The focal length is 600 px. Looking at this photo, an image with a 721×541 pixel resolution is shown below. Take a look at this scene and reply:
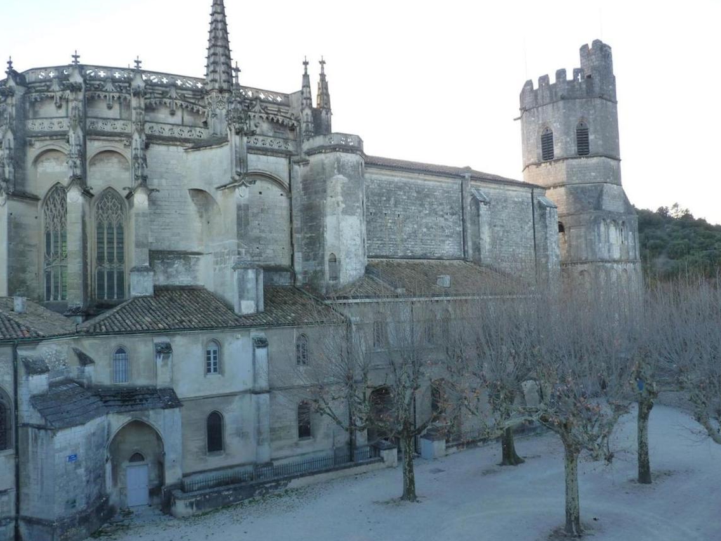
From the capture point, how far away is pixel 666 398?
120 feet

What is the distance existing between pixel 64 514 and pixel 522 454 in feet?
57.6

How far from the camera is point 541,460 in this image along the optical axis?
2442 cm

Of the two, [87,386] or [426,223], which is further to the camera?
[426,223]

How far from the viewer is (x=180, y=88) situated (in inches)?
1102

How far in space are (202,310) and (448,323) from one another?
10.0 m

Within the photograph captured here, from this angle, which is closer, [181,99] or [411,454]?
[411,454]

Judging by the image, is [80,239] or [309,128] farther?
[309,128]

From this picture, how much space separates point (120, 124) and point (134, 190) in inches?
131

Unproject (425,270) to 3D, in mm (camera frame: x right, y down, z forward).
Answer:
(3511, -16, 32227)

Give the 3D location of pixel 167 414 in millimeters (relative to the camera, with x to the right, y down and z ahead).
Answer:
(-6693, 5017, 20699)

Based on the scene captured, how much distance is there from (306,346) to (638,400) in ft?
42.2

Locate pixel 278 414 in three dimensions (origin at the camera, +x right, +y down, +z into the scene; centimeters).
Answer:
(-333, 589, 2433)

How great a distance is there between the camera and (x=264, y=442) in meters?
23.5

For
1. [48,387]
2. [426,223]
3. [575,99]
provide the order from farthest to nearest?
1. [575,99]
2. [426,223]
3. [48,387]

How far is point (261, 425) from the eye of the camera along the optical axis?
76.9 ft

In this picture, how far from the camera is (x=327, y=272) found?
1127 inches

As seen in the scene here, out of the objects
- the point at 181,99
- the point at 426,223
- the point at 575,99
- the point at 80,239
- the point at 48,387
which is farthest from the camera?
the point at 575,99

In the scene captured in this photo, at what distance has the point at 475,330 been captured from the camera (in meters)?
22.5

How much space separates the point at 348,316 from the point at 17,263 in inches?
539

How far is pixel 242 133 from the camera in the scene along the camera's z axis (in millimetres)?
25827

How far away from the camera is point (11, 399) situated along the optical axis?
17711 mm

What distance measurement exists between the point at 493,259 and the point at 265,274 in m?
15.1
